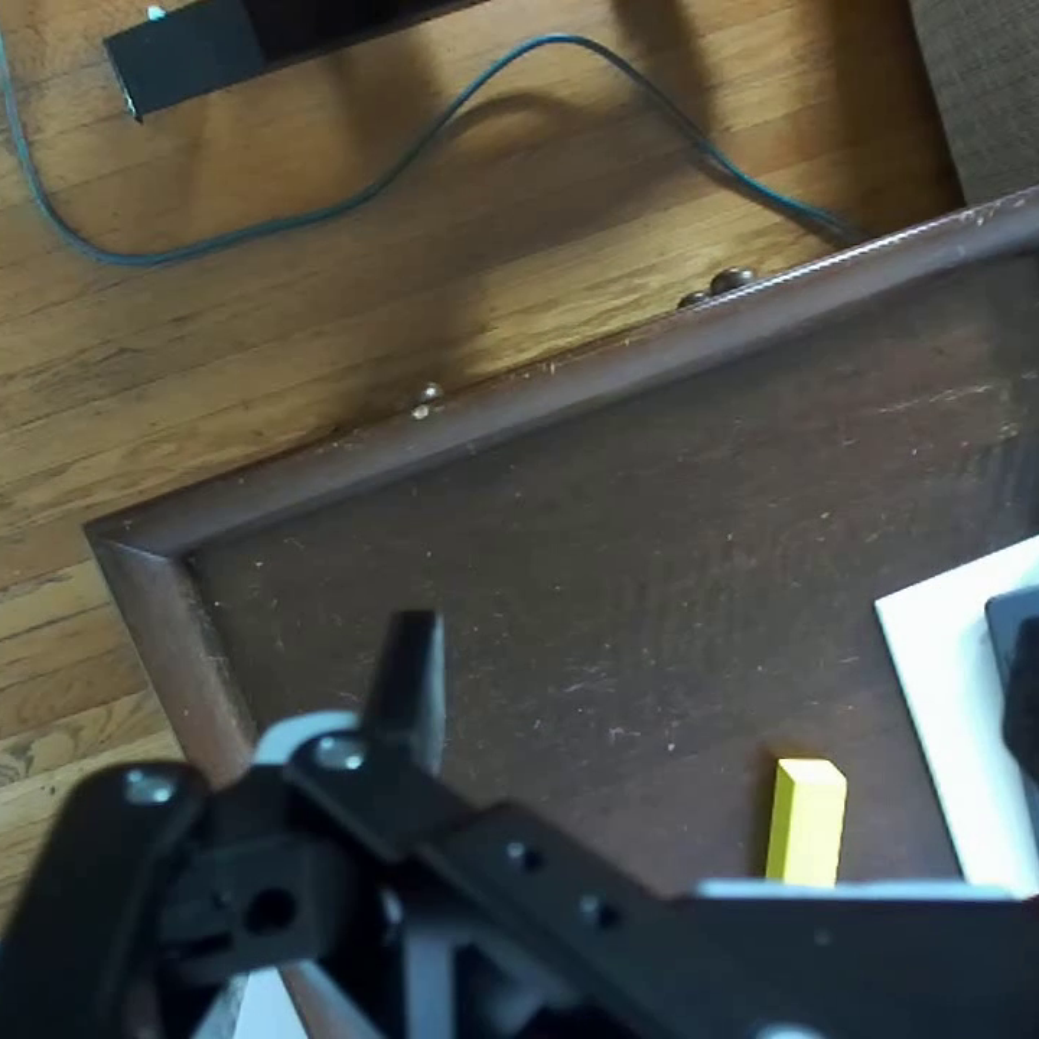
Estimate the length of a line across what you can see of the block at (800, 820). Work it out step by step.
Real size ≈ 3.6 cm
Endpoints: (770, 817), (845, 825)
Size in pixels = √((845 − 770)² + (825 − 817)²) = 75 px
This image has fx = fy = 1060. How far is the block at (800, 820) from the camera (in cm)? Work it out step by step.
Distance = focal length × real size ÷ size in pixels = 1060 × 3.6 ÷ 75 = 50.9 cm
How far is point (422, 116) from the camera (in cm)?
110.3
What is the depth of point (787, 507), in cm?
52.5
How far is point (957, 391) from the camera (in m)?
0.52
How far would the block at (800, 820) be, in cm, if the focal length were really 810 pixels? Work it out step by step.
Distance = focal length × real size ÷ size in pixels = 810 × 3.6 ÷ 75 = 38.9 cm
